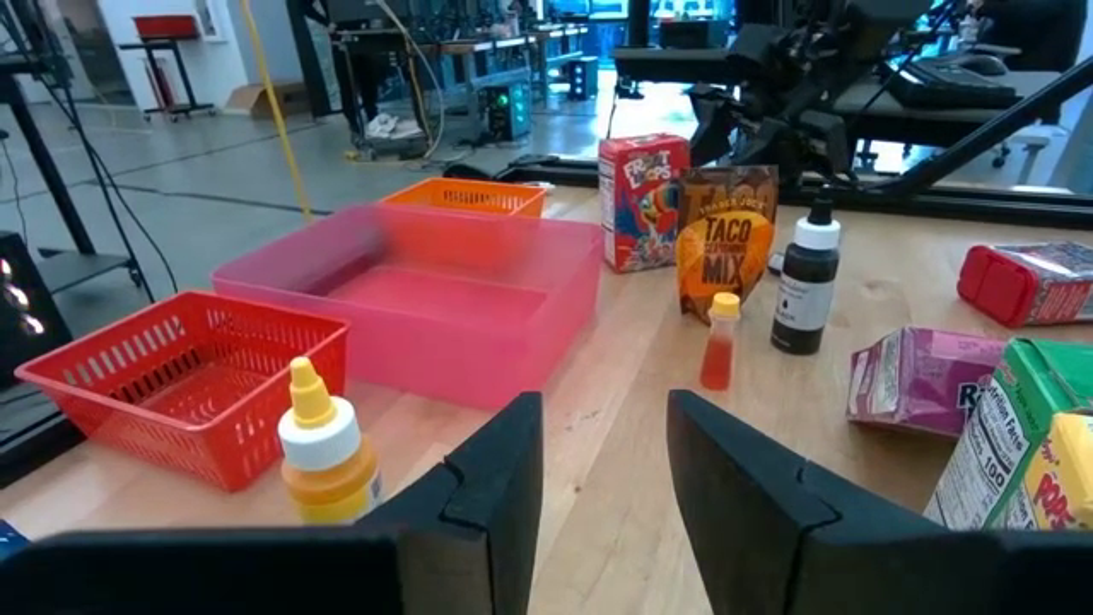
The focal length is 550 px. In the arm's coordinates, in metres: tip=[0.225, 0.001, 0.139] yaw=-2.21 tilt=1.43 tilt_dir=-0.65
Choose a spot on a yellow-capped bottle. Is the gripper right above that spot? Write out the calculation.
Yellow-capped bottle: at (332, 463)
Going straight down, the gripper lands: below the image
Offset right in the image ≈ -0.089 m
Offset up in the image ≈ 0.063 m
Image right, in the arm's axes = (cos(yaw), sin(yaw)) = (cos(-2.21), sin(-2.21)) = (-0.597, -0.803)
Image up, in the arm's axes = (-sin(yaw), cos(yaw)) = (0.803, -0.597)
Move = offset right * image right + offset up * image up = -0.089 * (-0.597, -0.803) + 0.063 * (0.803, -0.597) = (0.104, 0.034) m
Goal = tip + move = (0.225, 0.001) + (0.104, 0.034) = (0.329, 0.035) m
Length of the move = sqrt(0.104^2 + 0.034^2) = 0.109 m
Lined up (within 0.02 m)? 0.109 >= 0.02, so no
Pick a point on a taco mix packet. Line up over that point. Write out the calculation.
Taco mix packet: at (726, 197)
Going straight down, the gripper lands: below the image
Offset right in the image ≈ 0.120 m
Offset up in the image ≈ 0.312 m
Image right, in the arm's axes = (cos(yaw), sin(yaw)) = (cos(-2.21), sin(-2.21)) = (-0.597, -0.803)
Image up, in the arm's axes = (-sin(yaw), cos(yaw)) = (0.803, -0.597)
Move = offset right * image right + offset up * image up = 0.120 * (-0.597, -0.803) + 0.312 * (0.803, -0.597) = (0.179, -0.283) m
Goal = tip + move = (0.225, 0.001) + (0.179, -0.283) = (0.404, -0.282) m
Length of the move = sqrt(0.179^2 + (-0.283)^2) = 0.335 m
Already lined up (within 0.02 m)? 0.335 >= 0.02, so no
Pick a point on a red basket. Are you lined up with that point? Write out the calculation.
Red basket: at (168, 385)
Going straight down, the gripper lands: below the image
Offset right in the image ≈ -0.275 m
Offset up in the image ≈ 0.224 m
Image right, in the arm's axes = (cos(yaw), sin(yaw)) = (cos(-2.21), sin(-2.21)) = (-0.597, -0.803)
Image up, in the arm's axes = (-sin(yaw), cos(yaw)) = (0.803, -0.597)
Move = offset right * image right + offset up * image up = -0.275 * (-0.597, -0.803) + 0.224 * (0.803, -0.597) = (0.344, 0.087) m
Goal = tip + move = (0.225, 0.001) + (0.344, 0.087) = (0.569, 0.088) m
Length of the move = sqrt(0.344^2 + 0.087^2) = 0.355 m
Lined up (within 0.02 m)? 0.355 >= 0.02, so no
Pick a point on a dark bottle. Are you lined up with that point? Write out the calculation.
Dark bottle: at (806, 289)
Going straight down, the gripper lands: below the image
Offset right in the image ≈ 0.164 m
Offset up in the image ≈ 0.252 m
Image right, in the arm's axes = (cos(yaw), sin(yaw)) = (cos(-2.21), sin(-2.21)) = (-0.597, -0.803)
Image up, in the arm's axes = (-sin(yaw), cos(yaw)) = (0.803, -0.597)
Move = offset right * image right + offset up * image up = 0.164 * (-0.597, -0.803) + 0.252 * (0.803, -0.597) = (0.104, -0.282) m
Goal = tip + move = (0.225, 0.001) + (0.104, -0.282) = (0.329, -0.281) m
Length of the move = sqrt(0.104^2 + (-0.282)^2) = 0.301 m
Lined up (within 0.02 m)? 0.301 >= 0.02, so no
